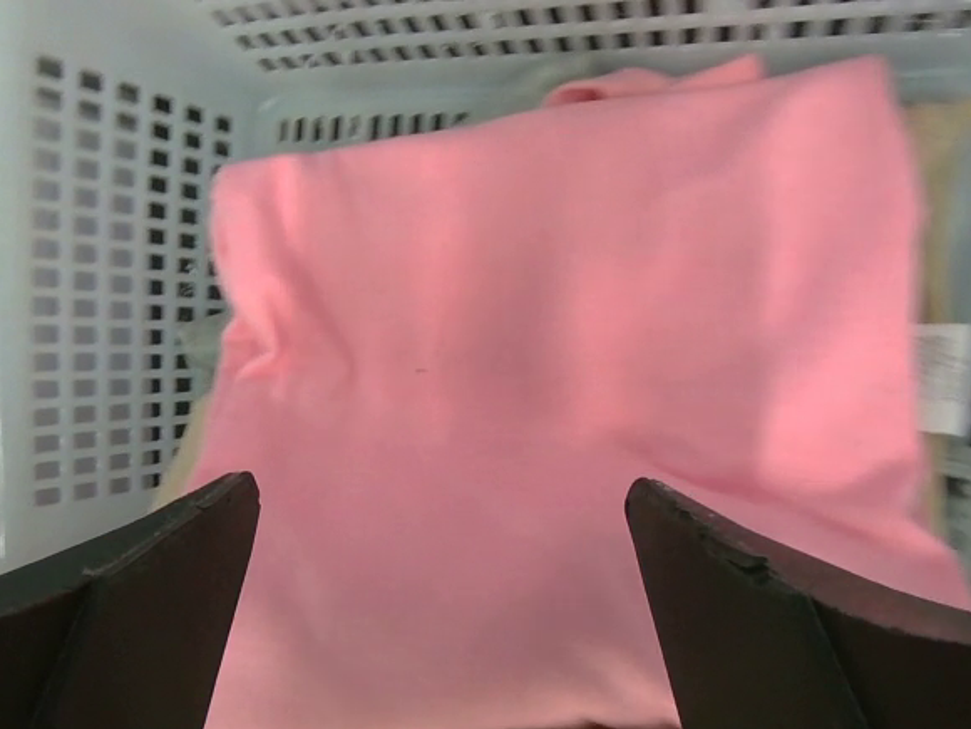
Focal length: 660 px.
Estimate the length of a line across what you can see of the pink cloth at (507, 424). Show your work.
Actual span ≈ 21.3 cm
Endpoints: (197, 467), (912, 368)
Apparent span = √((912 − 197)² + (467 − 368)²) = 722 px
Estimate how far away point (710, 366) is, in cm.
19.2
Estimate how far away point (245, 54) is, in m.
0.27
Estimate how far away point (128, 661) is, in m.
0.09
